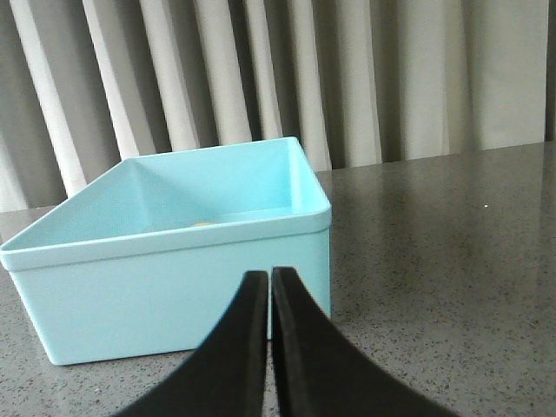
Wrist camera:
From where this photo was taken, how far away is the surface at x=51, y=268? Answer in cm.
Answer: 29.4 cm
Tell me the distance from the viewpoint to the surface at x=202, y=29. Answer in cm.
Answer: 70.5 cm
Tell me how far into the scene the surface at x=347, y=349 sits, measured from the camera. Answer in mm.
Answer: 75 mm
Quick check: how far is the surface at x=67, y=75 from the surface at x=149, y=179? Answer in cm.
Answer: 28.2 cm
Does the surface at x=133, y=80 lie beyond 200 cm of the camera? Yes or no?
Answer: No
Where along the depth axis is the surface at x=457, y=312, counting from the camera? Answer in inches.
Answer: 13.1 in
